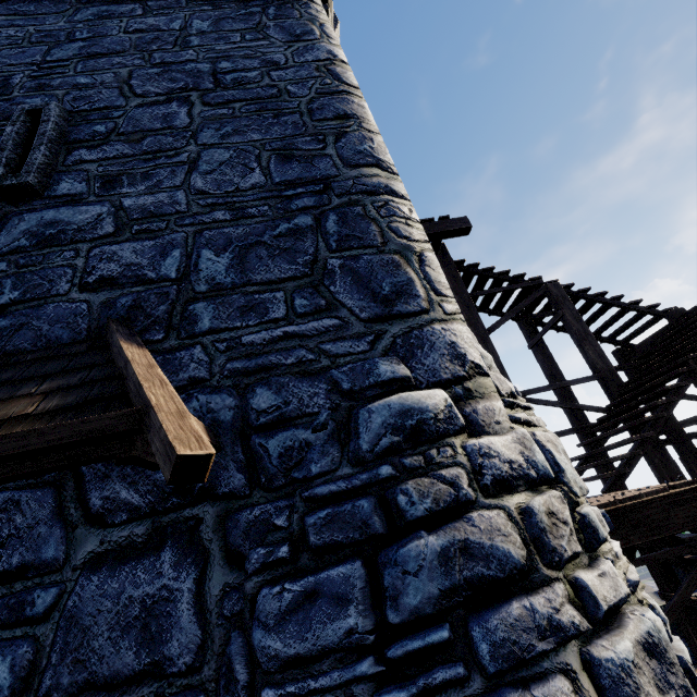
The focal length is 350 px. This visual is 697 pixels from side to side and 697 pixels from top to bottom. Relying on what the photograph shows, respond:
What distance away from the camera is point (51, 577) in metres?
1.99

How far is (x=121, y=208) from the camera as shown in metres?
3.44

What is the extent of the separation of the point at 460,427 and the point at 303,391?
3.63 feet

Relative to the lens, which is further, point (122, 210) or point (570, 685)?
point (122, 210)

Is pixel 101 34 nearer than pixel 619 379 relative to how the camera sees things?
Yes

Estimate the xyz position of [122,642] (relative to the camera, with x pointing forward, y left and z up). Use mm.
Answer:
(1853, 1201, -1560)

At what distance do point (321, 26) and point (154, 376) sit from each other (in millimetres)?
6236

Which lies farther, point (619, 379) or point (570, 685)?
point (619, 379)

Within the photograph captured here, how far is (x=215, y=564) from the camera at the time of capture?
202cm

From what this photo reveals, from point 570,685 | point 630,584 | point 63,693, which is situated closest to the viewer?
point 570,685

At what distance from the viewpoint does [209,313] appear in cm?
285

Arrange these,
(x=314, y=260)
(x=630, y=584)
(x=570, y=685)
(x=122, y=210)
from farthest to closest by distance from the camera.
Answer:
(x=122, y=210)
(x=314, y=260)
(x=630, y=584)
(x=570, y=685)

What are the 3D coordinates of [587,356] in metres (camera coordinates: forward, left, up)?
(7.73, -5.30, -0.18)

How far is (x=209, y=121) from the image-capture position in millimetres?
4141

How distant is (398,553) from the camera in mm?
1871

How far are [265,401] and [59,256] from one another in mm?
2437

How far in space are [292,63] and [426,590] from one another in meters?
6.08

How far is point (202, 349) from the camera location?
269 centimetres

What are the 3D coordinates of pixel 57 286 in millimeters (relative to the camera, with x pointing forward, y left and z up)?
(2979, 2490, 526)

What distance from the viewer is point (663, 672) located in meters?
1.80

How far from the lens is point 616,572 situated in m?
2.06

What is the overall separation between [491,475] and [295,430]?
1278mm

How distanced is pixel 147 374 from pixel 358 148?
3297 millimetres
